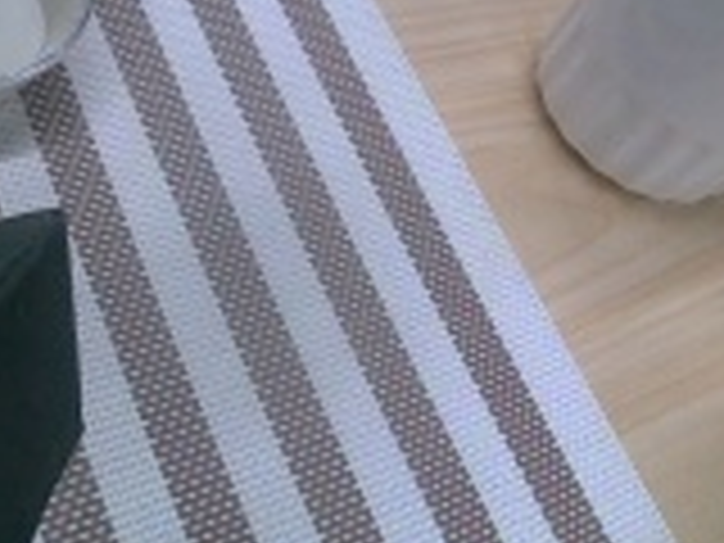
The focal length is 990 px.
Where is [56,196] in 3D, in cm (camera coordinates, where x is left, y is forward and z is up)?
(6.1, 19.2, 1.5)

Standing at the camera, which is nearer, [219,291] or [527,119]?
[219,291]

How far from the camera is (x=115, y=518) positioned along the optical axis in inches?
6.69

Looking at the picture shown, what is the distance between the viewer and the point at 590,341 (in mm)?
225

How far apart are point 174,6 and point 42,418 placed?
0.153 m

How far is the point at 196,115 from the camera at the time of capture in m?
0.213

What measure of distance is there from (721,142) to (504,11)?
7.3cm

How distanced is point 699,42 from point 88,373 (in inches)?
5.46

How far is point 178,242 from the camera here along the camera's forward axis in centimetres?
19.8

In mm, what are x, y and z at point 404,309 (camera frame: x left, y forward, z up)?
(-9, 210, -8)

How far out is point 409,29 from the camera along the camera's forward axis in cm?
24.9

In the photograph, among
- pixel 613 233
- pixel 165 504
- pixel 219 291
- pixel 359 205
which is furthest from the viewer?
pixel 613 233

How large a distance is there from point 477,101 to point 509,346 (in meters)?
0.066

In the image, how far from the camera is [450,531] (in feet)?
0.628

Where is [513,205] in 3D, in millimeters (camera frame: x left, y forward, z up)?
(-36, 234, 16)

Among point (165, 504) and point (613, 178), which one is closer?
point (165, 504)

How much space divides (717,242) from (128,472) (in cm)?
15.9

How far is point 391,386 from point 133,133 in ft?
0.248

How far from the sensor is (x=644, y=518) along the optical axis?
0.685ft

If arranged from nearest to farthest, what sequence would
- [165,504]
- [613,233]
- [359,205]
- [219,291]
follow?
1. [165,504]
2. [219,291]
3. [359,205]
4. [613,233]

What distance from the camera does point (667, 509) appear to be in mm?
212

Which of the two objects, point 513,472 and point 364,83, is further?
point 364,83

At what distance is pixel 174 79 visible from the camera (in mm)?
215
